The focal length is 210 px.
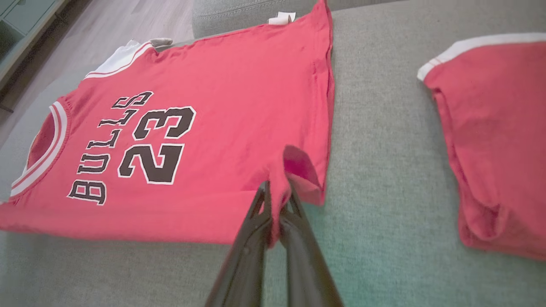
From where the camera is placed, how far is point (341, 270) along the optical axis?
13.8 cm

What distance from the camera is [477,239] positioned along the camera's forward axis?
11.5cm

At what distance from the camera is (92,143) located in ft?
0.845

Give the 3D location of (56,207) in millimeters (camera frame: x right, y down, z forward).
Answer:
(-246, 42, 228)

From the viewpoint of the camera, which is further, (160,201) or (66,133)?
(66,133)

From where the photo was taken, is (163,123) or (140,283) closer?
(140,283)

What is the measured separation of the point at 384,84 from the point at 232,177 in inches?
6.07

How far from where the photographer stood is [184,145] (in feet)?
0.685

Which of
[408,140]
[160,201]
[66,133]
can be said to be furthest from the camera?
[66,133]

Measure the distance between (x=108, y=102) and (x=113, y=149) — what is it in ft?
0.329

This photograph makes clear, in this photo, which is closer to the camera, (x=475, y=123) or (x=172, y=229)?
(x=475, y=123)

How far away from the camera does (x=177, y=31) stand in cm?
108.3

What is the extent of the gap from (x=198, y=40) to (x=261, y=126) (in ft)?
0.679

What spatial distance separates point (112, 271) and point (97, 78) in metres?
0.313

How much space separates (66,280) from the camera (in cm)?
20.2

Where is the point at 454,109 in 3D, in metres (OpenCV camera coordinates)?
(0.112, -0.038, 0.126)

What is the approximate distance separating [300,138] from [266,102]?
57 mm

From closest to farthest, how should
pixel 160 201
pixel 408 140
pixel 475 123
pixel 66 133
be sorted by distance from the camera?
pixel 475 123, pixel 408 140, pixel 160 201, pixel 66 133

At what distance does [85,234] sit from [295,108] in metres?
0.231

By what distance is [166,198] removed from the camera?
19.1cm

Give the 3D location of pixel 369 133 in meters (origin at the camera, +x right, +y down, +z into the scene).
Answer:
(0.076, -0.030, 0.166)

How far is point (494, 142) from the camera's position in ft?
0.385

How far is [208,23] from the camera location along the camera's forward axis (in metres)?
0.420
